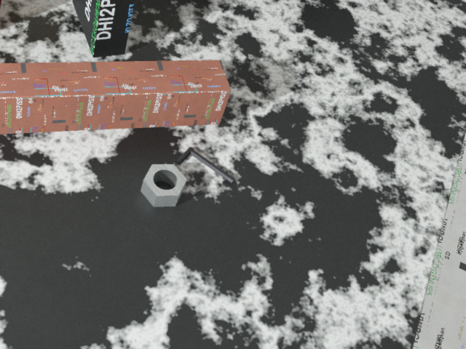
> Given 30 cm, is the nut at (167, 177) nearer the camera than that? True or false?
False
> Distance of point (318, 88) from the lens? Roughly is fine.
I'd estimate 77 cm.
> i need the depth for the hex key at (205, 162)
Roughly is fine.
Approximately 68 cm.
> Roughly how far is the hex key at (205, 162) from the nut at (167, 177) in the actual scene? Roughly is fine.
I get 4 cm.
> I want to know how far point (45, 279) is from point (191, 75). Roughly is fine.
roughly 22 cm
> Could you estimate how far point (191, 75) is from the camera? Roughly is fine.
Approximately 67 cm.
